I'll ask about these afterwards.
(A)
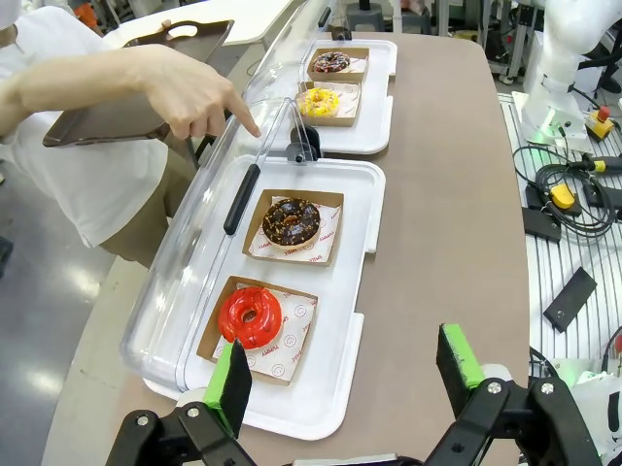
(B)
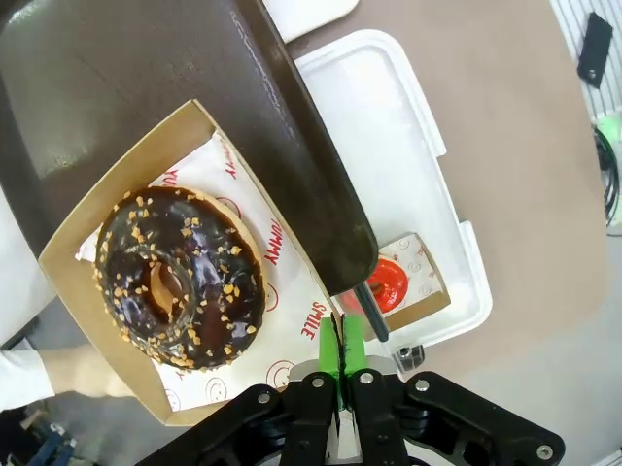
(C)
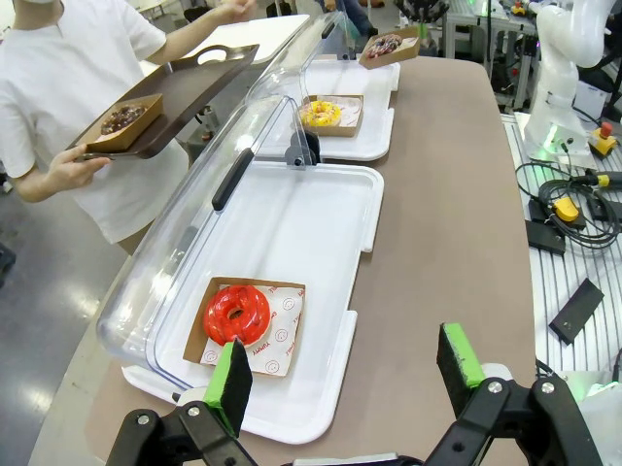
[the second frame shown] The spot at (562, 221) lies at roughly 445 mm from the camera.
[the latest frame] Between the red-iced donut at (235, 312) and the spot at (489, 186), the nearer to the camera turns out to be the red-iced donut at (235, 312).
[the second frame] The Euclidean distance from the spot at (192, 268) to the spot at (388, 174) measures 353 mm.
